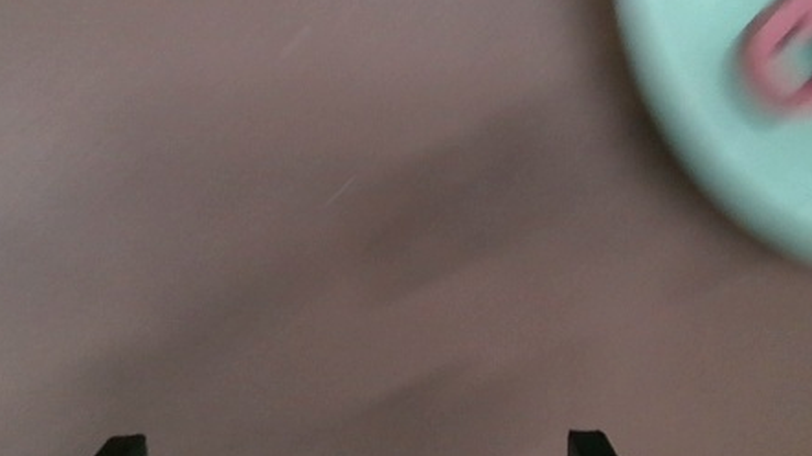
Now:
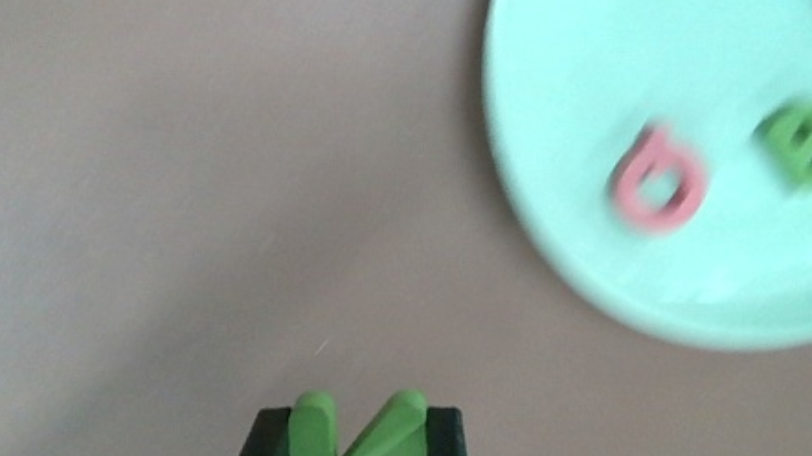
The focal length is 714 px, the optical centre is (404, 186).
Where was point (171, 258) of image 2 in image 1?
[173, 44]
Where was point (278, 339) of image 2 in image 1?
[287, 175]
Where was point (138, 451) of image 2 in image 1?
[89, 290]
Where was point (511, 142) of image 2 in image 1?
out of view
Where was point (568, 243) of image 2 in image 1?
[682, 99]
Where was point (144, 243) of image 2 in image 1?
[142, 18]
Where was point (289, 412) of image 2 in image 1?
on the gripper
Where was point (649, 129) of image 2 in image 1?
out of view
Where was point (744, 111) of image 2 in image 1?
out of view
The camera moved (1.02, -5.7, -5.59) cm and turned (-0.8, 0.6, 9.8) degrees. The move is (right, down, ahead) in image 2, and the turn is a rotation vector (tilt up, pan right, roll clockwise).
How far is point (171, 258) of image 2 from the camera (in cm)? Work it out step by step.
Same point in image 1: (173, 44)
Lens distortion: small
With the camera's turn undone = (173, 44) rotated by (0.8, -0.6, -9.8) degrees = (142, 75)
Shift in y = 75 - 258 = -183 px
Pixels from centre = 75 - 186 = -111 px
Depth = (focal length * move down - pixels from centre * move ahead) / shift = (714 * (-5.7) - (-111) * (-5.59)) / (-183) = (-4069.8 - 620.49) / (-183) = -4690.29 / (-183) = 25.6 cm
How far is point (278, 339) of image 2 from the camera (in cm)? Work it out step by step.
Same point in image 1: (287, 175)
Lens distortion: small
With the camera's turn undone = (287, 175) rotated by (0.8, -0.6, -9.8) degrees = (278, 186)
Shift in y = 186 - 339 = -153 px
Pixels from centre = 186 - 186 = 0 px
Depth = (focal length * move down - pixels from centre * move ahead) / shift = (714 * (-5.7) - 0 * (-5.59)) / (-153) = (-4069.8 - 0) / (-153) = -4069.8 / (-153) = 26.6 cm
